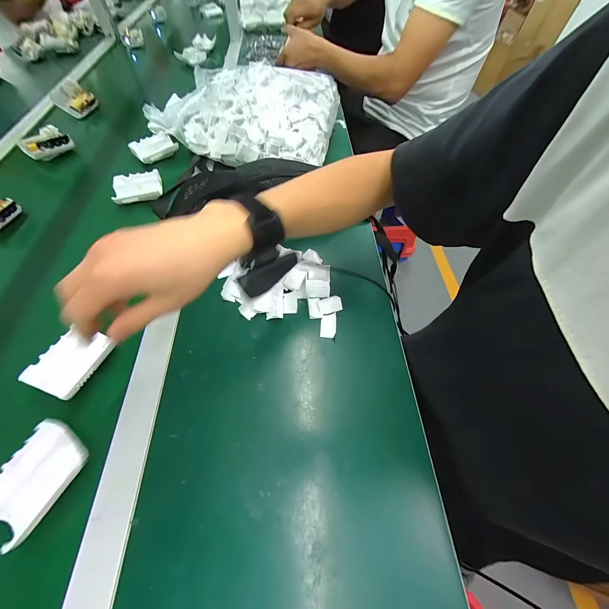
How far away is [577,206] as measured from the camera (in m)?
0.157

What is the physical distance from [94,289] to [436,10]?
84.3cm

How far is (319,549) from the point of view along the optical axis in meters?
0.243

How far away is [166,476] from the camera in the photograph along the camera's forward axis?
0.886ft

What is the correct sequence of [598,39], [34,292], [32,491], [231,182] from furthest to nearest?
1. [34,292]
2. [231,182]
3. [32,491]
4. [598,39]

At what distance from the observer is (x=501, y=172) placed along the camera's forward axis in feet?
0.645

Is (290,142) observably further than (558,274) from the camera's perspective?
Yes

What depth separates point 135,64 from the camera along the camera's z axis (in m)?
0.916

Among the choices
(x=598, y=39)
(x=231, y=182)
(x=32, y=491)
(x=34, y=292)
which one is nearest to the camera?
(x=598, y=39)

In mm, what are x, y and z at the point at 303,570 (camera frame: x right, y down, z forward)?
(-1, 237, 236)

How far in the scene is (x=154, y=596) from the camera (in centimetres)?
22.5

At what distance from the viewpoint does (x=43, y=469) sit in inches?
9.84

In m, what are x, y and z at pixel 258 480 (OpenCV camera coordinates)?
(-0.047, 0.179, 0.270)

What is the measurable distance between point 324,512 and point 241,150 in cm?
55.2

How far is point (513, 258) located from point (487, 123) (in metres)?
0.101

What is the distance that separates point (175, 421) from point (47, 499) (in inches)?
4.54

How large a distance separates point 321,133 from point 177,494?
23.27 inches

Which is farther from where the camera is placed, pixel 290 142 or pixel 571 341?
pixel 290 142

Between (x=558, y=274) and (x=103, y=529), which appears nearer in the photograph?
(x=558, y=274)

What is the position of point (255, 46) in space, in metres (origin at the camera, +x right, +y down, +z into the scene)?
(-0.160, -0.836, 0.857)

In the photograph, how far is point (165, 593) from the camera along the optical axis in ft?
0.742

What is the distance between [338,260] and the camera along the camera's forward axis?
470 millimetres

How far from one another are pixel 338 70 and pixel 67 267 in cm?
80.1
